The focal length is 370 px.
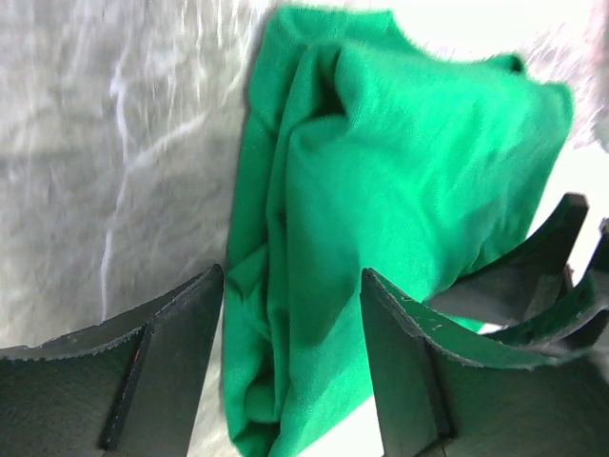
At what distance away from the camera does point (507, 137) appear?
0.196 metres

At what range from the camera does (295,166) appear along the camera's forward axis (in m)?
0.125

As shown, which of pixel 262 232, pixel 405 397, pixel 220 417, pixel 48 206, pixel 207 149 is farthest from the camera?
pixel 220 417

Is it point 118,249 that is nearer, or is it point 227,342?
point 118,249

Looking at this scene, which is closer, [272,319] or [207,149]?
[207,149]

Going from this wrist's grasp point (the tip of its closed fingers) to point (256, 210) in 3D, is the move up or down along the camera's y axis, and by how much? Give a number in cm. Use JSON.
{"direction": "up", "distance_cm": 2.5}

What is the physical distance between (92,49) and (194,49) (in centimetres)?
2.8

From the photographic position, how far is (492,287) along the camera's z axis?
24.9 centimetres

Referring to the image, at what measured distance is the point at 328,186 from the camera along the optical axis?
131 millimetres

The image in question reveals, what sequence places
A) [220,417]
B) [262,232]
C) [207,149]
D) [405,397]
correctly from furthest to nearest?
[220,417], [262,232], [207,149], [405,397]

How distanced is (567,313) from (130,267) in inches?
7.13

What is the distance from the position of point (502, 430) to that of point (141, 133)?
0.114 meters

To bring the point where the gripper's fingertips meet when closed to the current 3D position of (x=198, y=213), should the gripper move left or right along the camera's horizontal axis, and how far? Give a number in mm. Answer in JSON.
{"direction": "left", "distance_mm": 32}

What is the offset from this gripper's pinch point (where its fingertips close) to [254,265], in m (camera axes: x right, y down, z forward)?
(-0.014, -0.004, 0.002)

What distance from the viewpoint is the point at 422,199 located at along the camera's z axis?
0.182 meters

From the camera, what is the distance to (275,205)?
138 mm

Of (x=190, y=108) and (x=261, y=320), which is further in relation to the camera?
(x=261, y=320)

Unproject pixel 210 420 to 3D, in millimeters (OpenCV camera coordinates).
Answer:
(-47, 96, 187)

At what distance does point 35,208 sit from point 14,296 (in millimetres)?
28

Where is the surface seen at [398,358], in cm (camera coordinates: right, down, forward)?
(2.3, 3.1, 9.0)

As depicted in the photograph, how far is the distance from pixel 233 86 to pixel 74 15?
0.048m

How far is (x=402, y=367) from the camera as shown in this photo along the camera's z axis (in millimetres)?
87

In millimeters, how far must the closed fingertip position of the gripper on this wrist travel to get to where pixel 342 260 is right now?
22

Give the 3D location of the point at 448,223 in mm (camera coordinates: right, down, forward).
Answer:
(83, -4, 213)

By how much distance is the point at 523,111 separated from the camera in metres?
0.191

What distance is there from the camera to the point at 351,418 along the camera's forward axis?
0.301 m

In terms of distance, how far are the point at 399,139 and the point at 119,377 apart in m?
0.115
